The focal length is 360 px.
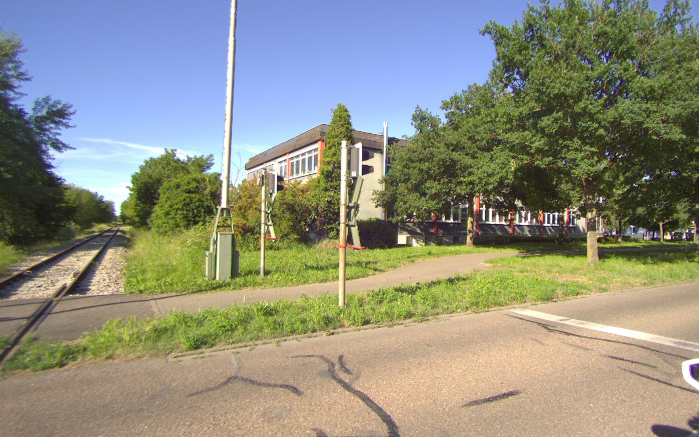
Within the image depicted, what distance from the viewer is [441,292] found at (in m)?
7.47

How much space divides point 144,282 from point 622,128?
49.3ft

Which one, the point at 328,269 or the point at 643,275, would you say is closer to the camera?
the point at 328,269

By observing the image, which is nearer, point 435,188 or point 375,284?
point 375,284

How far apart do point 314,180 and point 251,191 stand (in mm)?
3796

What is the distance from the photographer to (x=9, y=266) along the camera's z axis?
1117 cm

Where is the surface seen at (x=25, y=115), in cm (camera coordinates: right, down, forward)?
(-2689, -835, 2948)

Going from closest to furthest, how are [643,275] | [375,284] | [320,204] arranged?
[375,284]
[643,275]
[320,204]

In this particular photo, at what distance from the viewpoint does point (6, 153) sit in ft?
80.4

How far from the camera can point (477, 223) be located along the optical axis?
37.0 m

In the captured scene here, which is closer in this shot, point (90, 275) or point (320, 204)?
point (90, 275)

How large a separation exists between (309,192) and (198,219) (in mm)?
7483

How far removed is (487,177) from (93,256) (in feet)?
53.8

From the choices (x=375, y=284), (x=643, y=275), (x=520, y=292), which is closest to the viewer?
(x=520, y=292)

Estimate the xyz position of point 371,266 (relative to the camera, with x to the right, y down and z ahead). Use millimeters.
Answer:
(648, 1480, 12322)

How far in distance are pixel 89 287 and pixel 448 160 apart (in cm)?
1726

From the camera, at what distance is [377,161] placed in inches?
1174

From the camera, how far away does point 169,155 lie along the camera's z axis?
153 feet

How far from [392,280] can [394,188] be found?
17.7m

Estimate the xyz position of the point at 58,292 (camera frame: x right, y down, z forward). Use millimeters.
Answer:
(-6556, 1521, 8001)

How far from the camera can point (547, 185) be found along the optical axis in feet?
68.5

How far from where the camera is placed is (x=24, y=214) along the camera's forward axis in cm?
2675

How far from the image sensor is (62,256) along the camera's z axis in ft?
51.2
